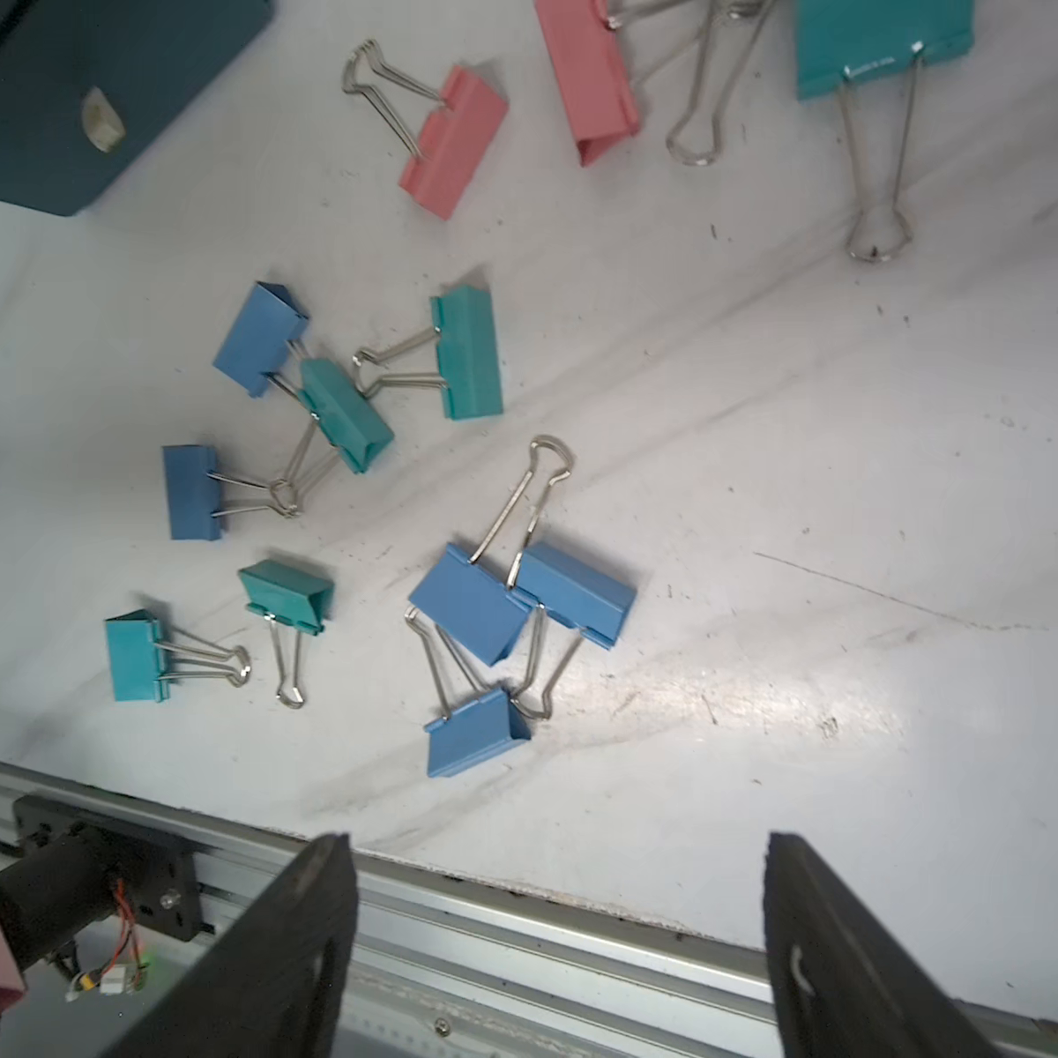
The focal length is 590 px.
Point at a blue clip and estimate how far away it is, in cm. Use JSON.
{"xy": [271, 321], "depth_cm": 29.4}
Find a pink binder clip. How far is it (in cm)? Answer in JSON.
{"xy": [459, 130], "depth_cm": 24.3}
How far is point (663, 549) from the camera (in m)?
0.25
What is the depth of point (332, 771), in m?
0.34
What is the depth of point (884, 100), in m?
0.20
